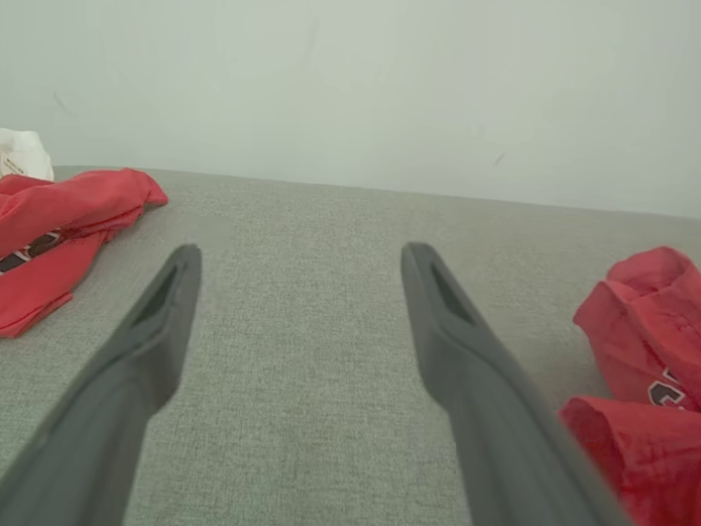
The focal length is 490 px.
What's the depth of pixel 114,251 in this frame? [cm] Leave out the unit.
33.0
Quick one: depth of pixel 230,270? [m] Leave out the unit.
0.328
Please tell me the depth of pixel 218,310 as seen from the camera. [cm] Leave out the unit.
29.1
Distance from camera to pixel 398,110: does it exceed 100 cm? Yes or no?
No
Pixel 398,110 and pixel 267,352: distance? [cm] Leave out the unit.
45.0
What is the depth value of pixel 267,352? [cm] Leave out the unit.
26.8
